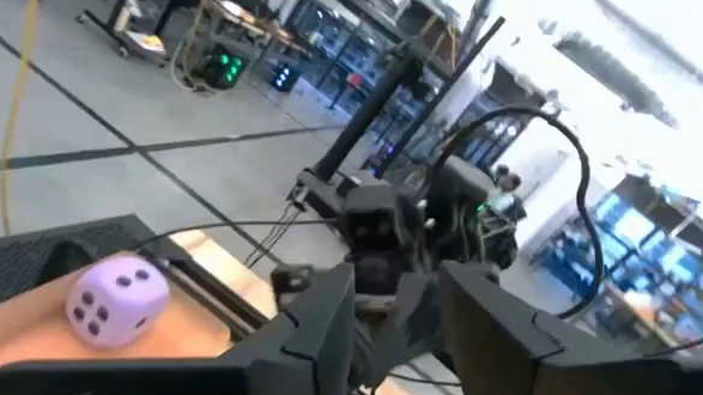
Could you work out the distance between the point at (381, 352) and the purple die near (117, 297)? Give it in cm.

35.4 centimetres

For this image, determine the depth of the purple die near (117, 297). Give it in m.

0.440 metres

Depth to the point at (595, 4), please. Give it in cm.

337.9 centimetres

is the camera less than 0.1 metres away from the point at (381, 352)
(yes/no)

no

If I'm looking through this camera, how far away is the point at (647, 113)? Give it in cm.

386.1 centimetres

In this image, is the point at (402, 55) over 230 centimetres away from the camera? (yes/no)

no

